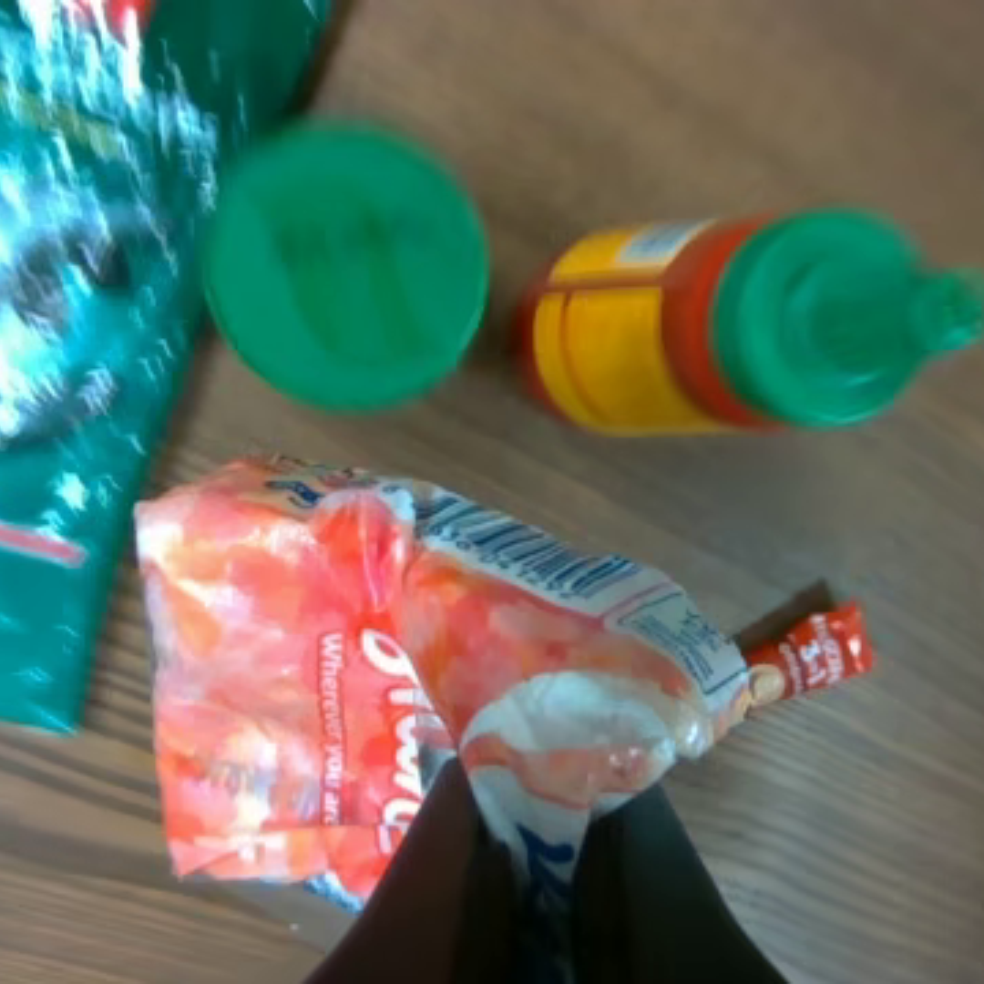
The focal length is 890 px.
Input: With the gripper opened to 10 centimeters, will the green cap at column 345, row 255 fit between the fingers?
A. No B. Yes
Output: B. Yes
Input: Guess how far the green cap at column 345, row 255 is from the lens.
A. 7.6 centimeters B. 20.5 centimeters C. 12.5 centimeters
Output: B. 20.5 centimeters
